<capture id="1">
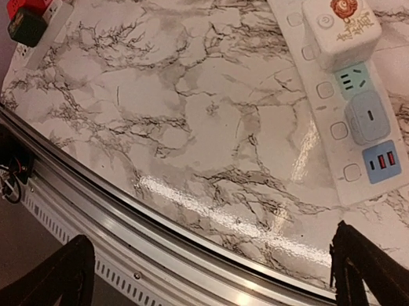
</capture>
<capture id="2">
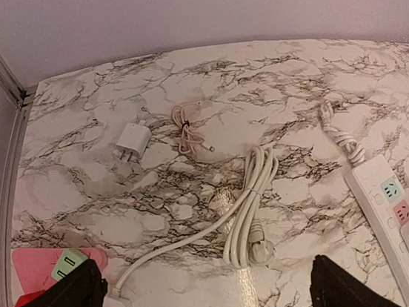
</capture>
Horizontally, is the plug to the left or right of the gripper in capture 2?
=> Left
